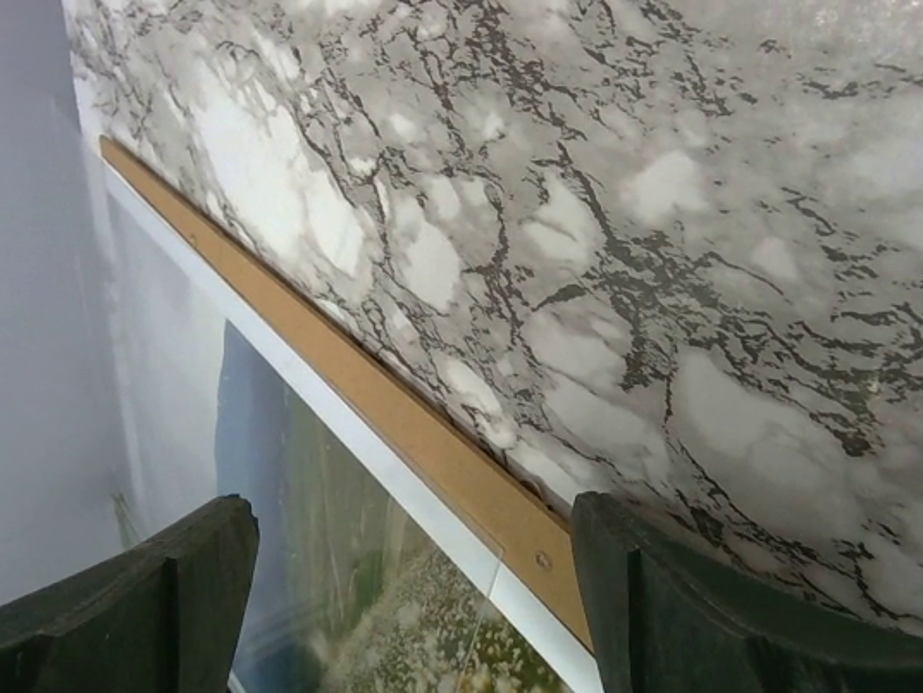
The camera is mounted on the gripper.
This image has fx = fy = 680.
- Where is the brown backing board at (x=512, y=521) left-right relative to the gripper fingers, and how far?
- 0.9 inches to the right, more or less.
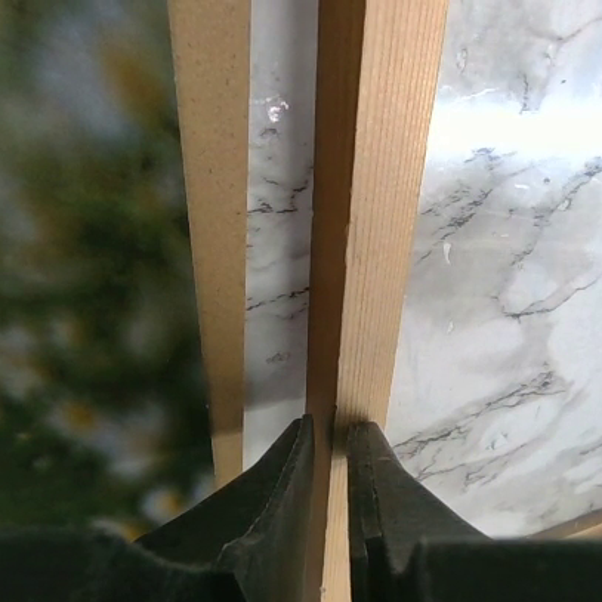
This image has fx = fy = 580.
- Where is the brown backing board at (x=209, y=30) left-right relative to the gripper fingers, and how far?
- 0.7 inches to the left, more or less.
